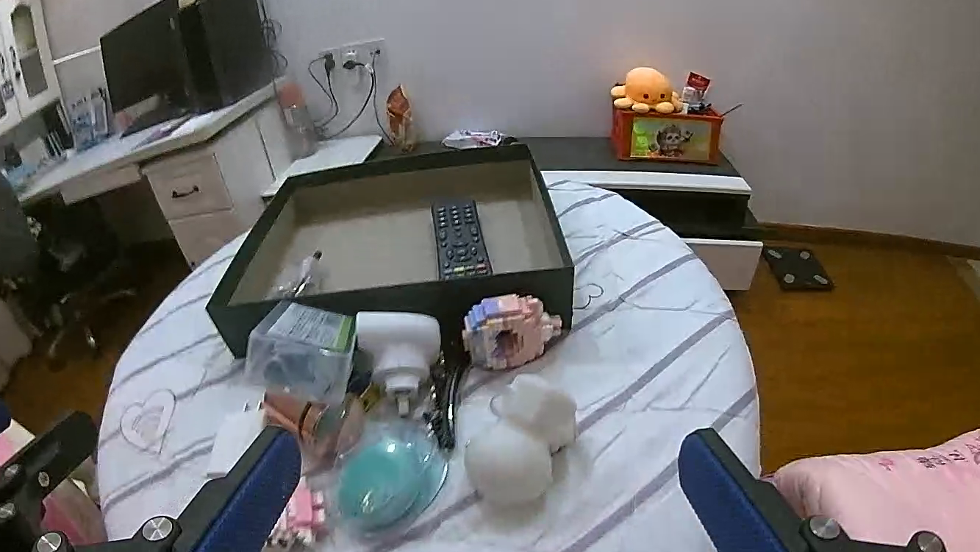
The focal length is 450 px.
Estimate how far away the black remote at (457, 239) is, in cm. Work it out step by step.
Real size ≈ 4.2 cm
Edges: (436, 242), (482, 236)
Apparent size = √((482 − 436)² + (242 − 236)²) = 46 px
Depth = focal length × real size / apparent size = 450 × 4.2 / 46 = 41.1 cm
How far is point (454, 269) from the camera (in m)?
0.38
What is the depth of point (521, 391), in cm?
23.1
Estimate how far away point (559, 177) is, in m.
1.21
